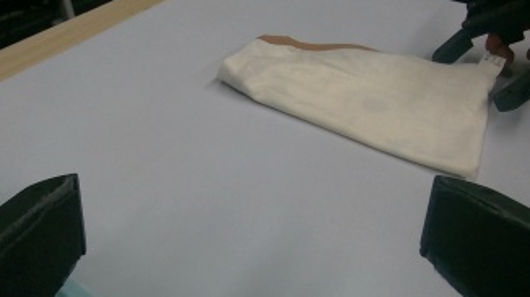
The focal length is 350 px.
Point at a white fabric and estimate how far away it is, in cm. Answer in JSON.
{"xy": [402, 103], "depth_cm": 32.5}
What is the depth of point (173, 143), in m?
0.292
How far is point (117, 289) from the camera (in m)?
0.209
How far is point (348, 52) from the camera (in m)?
0.368
